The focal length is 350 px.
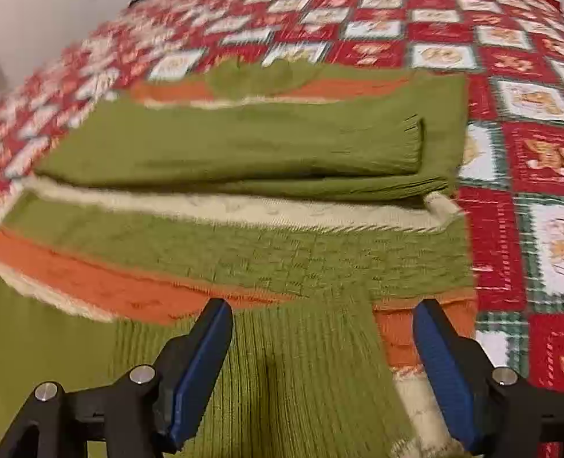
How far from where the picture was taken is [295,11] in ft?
1.81

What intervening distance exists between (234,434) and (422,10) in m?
0.62

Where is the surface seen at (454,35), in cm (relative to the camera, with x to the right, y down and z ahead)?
(22.5, -25.9, 37.9)

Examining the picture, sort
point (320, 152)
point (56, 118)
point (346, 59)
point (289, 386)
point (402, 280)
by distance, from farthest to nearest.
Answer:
point (56, 118)
point (346, 59)
point (320, 152)
point (402, 280)
point (289, 386)

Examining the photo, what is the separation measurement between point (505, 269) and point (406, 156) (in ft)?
0.29

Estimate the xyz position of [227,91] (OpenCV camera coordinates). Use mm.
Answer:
(-60, -145, 354)

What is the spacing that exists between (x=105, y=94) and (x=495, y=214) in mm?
536

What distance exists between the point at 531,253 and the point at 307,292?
0.13 metres

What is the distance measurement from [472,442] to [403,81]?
321 millimetres

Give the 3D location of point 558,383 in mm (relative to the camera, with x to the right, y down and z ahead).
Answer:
(124, 74, 114)

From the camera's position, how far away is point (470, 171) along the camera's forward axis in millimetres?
213

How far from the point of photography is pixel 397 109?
24.7 cm

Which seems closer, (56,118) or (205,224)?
(205,224)

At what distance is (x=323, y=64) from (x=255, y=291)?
28.0 cm

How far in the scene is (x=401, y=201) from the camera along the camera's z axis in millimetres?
197

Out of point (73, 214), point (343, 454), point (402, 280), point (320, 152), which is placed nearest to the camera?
point (343, 454)

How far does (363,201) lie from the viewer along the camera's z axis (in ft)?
0.66

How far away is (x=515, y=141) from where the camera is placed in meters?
0.23

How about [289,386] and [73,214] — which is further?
[73,214]

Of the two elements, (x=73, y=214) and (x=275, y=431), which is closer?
(x=275, y=431)

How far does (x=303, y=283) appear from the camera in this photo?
0.578ft

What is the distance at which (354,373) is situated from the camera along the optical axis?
0.14 metres

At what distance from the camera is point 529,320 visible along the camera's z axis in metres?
0.14
